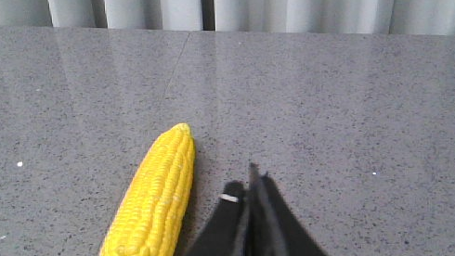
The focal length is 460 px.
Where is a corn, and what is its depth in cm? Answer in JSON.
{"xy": [141, 238], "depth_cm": 29.9}
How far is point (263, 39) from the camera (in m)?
0.702
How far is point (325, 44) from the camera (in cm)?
68.5
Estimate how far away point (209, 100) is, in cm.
54.5
